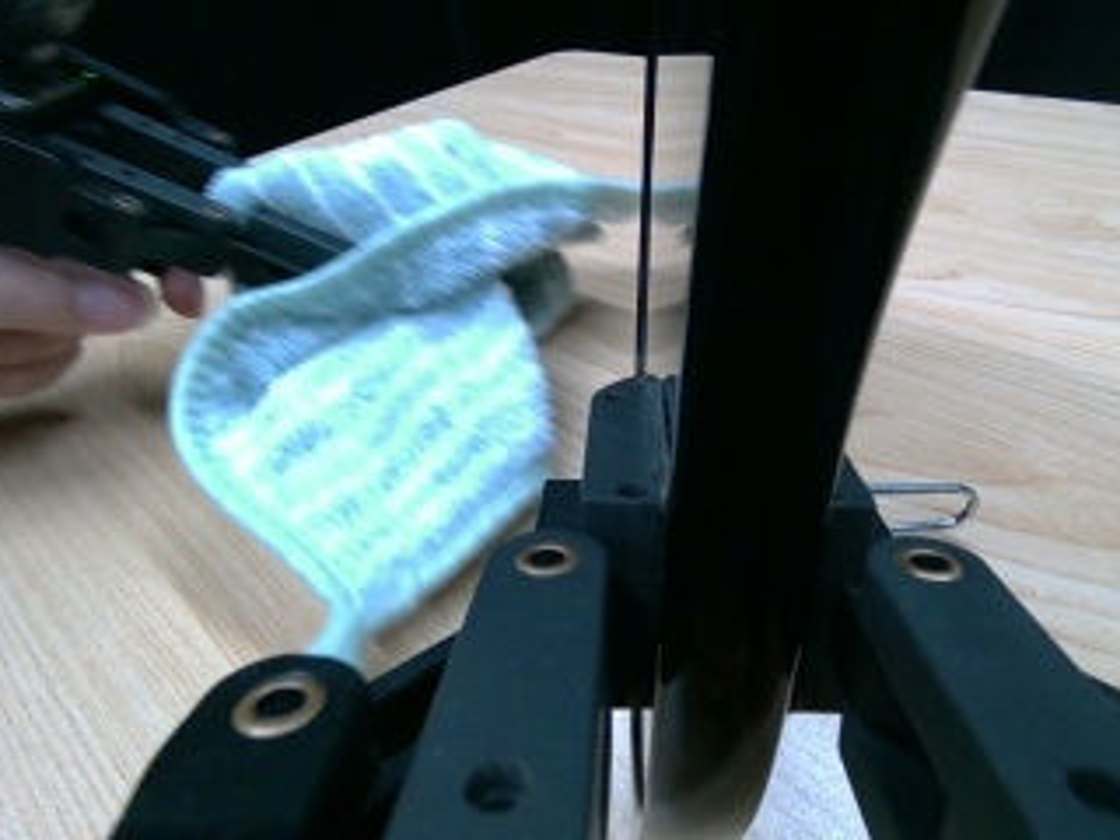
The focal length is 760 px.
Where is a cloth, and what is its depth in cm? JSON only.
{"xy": [362, 400], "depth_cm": 20.2}
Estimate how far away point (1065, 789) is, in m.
0.048
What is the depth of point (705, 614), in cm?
7.2
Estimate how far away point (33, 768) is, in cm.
16.7
